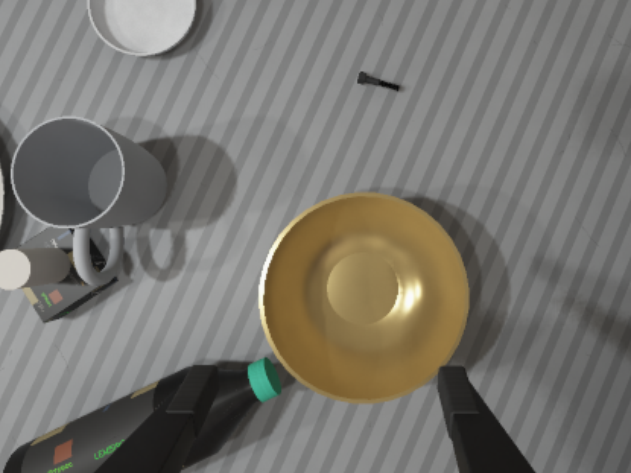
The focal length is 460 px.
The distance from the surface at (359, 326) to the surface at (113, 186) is 238 millimetres.
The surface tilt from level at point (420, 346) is 57 deg.
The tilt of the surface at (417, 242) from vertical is 38 deg.
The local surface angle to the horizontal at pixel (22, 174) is 90 deg.
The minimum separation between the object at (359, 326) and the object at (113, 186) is 104 millimetres.
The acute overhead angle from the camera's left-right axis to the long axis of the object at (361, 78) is 16 deg.
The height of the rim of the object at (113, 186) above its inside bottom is 80 millimetres.
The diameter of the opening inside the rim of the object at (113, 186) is 72 millimetres.
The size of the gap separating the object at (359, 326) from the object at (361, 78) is 104 millimetres.
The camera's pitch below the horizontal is 85 deg.
